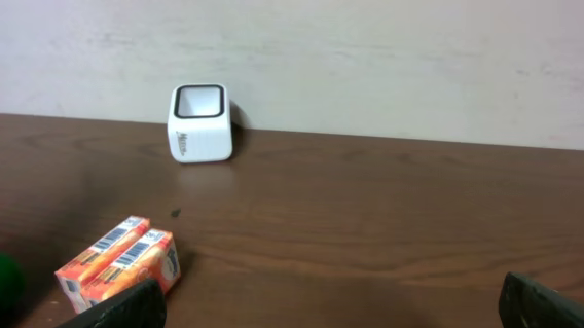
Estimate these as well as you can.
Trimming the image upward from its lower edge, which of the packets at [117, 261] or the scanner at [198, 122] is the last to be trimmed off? the scanner
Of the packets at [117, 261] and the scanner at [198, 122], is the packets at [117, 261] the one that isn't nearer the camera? no
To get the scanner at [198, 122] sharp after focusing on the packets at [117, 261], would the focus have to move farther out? yes
